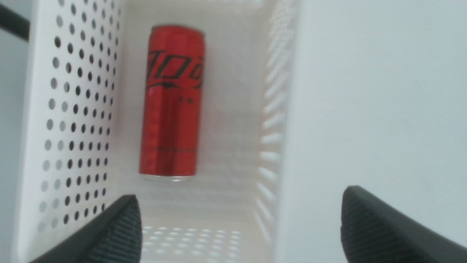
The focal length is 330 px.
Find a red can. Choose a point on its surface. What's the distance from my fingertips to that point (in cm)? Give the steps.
Where the fingertips would meet: pixel (244, 218), depth ≈ 11.9 cm
Red can: pixel (174, 102), depth ≈ 28.0 cm
Forward = object depth - fingertip depth = 28.0 - 11.9 = 16.1 cm
Right of the fingertips ≈ -5.4 cm
Down from the fingertips ≈ -5.6 cm
Distance = sqrt(forward^2 + right^2 + down^2) = sqrt(16.1^2 + (-5.4)^2 + (-5.6)^2) = 17.9 cm
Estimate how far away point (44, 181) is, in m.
0.218
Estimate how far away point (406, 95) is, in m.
0.345
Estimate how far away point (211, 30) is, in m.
0.328
